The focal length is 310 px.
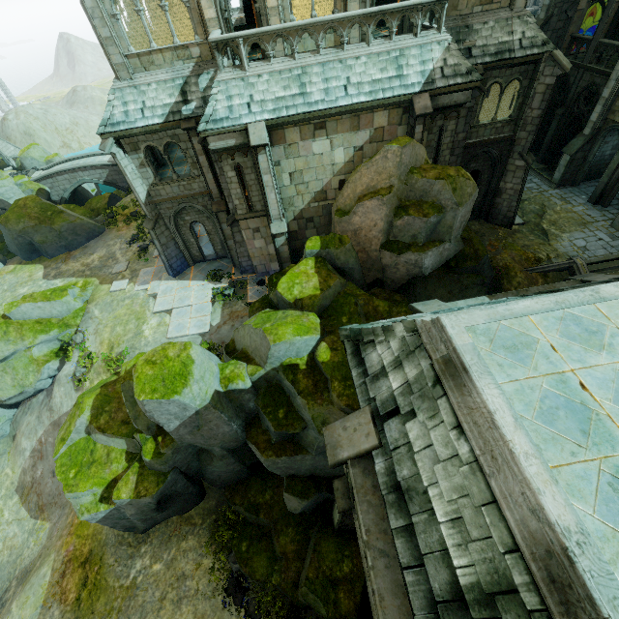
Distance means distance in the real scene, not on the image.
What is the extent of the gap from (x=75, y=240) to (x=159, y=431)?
21436 millimetres

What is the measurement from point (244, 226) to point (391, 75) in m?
9.37

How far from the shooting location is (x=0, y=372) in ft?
61.2

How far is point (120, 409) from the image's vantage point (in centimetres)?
1247

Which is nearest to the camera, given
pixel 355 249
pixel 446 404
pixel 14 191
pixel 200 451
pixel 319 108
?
pixel 446 404

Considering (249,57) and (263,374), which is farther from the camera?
(249,57)

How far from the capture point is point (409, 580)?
3.98m

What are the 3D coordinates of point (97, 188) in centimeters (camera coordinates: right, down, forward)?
(-3035, -1735, 4425)

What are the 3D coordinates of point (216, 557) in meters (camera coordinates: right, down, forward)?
(-3.98, 10.58, 13.20)

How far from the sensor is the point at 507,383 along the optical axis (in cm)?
397

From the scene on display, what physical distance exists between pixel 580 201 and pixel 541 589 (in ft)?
89.5

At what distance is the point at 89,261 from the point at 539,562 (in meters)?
28.3

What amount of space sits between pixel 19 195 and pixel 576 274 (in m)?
51.2

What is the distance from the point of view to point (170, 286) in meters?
19.5

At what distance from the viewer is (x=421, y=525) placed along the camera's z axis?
4.10 meters

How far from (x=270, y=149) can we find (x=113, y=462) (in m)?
14.3

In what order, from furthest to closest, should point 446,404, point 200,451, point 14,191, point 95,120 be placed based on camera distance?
point 95,120 → point 14,191 → point 200,451 → point 446,404

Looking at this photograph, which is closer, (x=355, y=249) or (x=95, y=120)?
(x=355, y=249)

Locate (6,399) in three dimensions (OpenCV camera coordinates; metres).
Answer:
(-18.60, 5.55, 18.98)

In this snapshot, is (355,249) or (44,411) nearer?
(355,249)

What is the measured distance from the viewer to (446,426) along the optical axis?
4188 mm

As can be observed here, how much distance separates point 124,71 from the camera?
13.6 meters

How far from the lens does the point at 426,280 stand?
14.2 m
